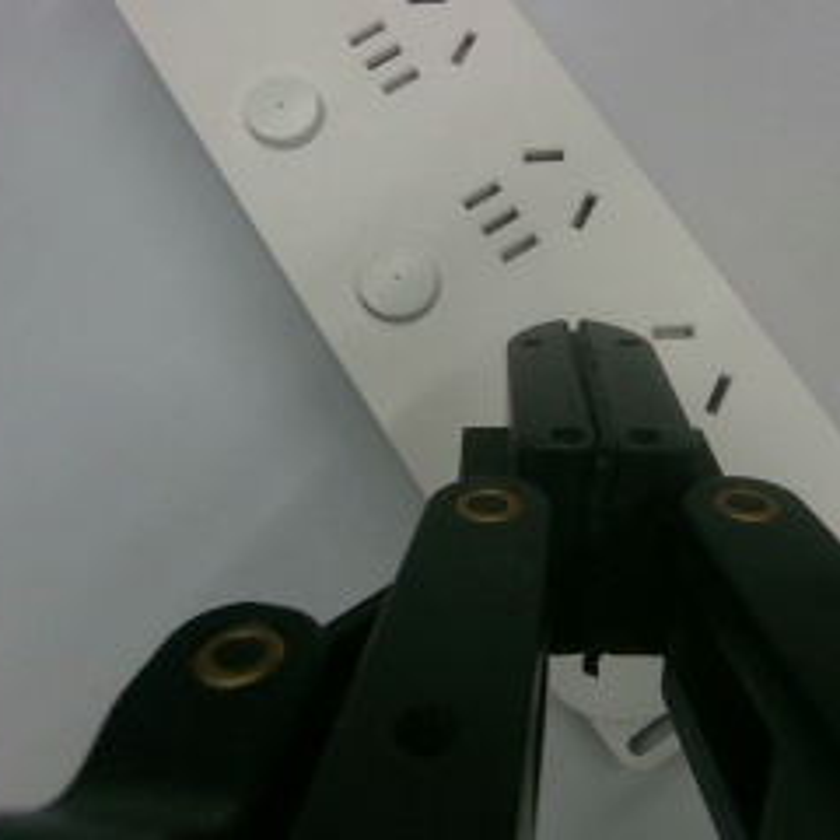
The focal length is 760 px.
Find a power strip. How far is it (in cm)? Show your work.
Position in the image: (463, 218)
Edges: (359, 380), (637, 168)
Apparent size = sqrt((637 - 359)^2 + (380 - 168)^2) = 350 px
Actual size ≈ 6.6 cm
Distance = focal length * actual size / apparent size = 760 * 6.6 / 350 = 14.3 cm
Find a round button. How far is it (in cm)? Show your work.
Position in the image: (281, 110)
Edges: (246, 113), (320, 113)
Apparent size = 320 - 246 = 74 px
Actual size ≈ 1.4 cm
Distance = focal length * actual size / apparent size = 760 * 1.4 / 74 = 14.4 cm
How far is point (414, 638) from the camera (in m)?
0.060
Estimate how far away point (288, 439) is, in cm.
16.6
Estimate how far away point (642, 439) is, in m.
0.088
